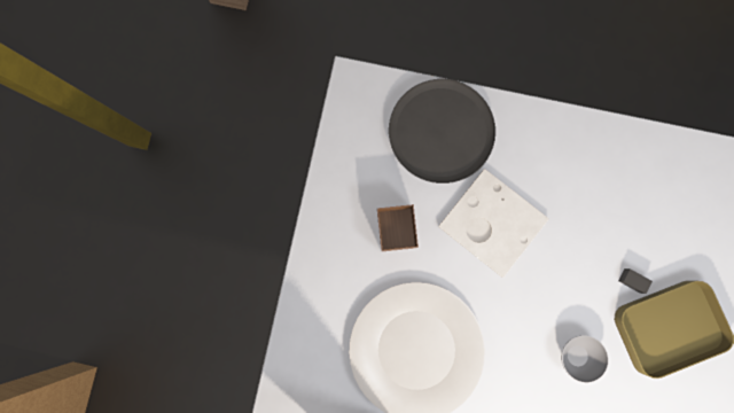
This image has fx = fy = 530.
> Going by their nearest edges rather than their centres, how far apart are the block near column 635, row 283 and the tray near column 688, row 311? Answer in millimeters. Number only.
8
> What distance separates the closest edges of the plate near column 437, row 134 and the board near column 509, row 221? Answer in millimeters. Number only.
7
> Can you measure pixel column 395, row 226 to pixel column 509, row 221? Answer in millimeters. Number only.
209
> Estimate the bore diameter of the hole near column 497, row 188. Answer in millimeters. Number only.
16
